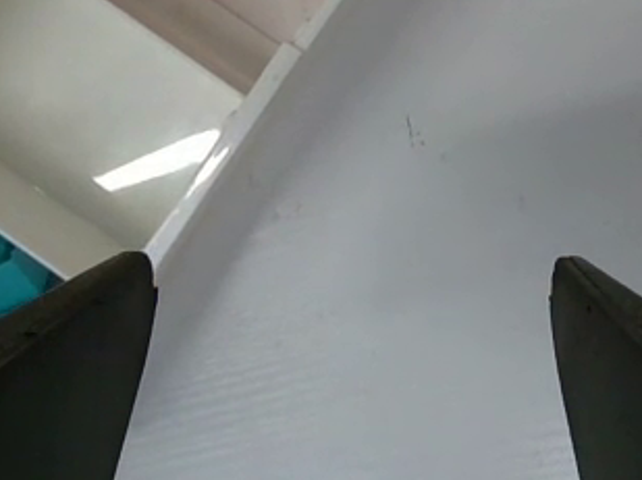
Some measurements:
The camera is separated from the surface at column 466, row 107 by 33.4 cm.
The estimated depth of the surface at column 422, row 391 from the camera is 35.0 cm.
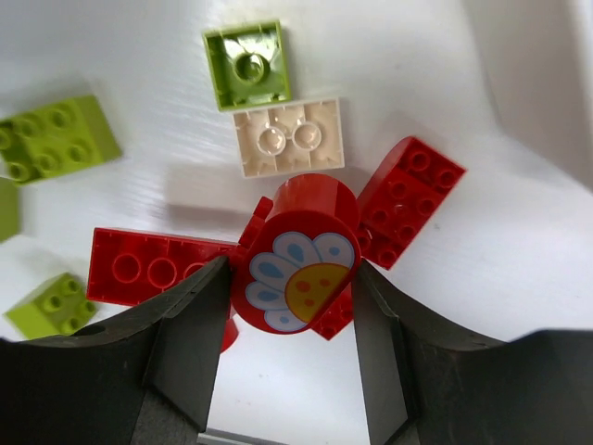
The camera is separated from the surface at column 49, row 84 by 17.4 cm.
The estimated depth of the surface at column 184, row 430 from the camera is 9.2 cm.
